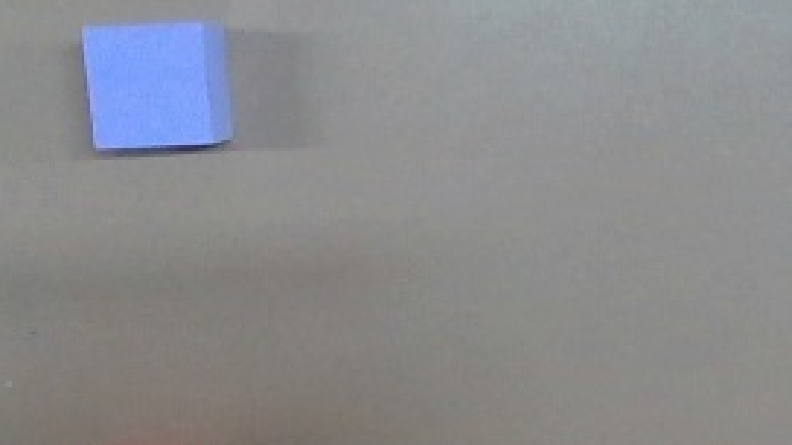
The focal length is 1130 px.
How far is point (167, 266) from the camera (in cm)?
64.4
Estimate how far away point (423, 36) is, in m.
0.61
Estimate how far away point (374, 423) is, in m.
0.67
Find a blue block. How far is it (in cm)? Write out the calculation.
Pixel: (155, 77)
Edge pixels: (92, 90), (229, 83)
Apparent span = √((229 - 92)² + (90 - 83)²) = 137 px
Physical span ≈ 6.8 cm
Depth = focal length × physical span / apparent span = 1130 × 6.8 / 137 = 56.1 cm
